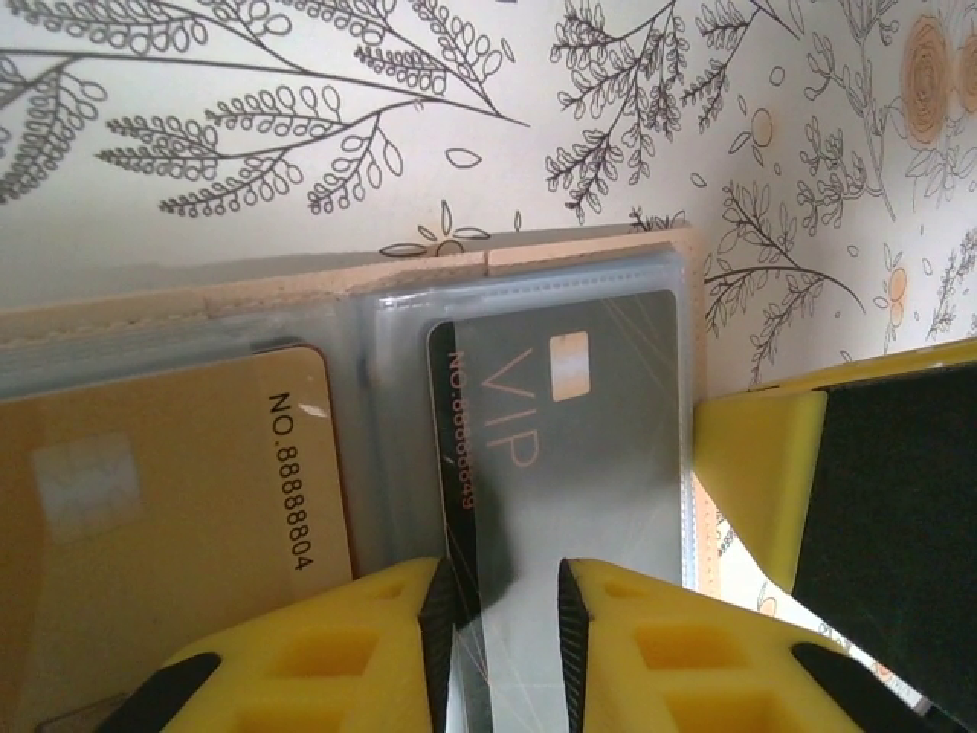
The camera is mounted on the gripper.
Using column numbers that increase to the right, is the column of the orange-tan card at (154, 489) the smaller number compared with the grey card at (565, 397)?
yes
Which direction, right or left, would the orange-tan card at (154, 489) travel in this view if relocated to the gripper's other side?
right
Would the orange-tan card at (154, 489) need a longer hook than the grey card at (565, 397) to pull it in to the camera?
no
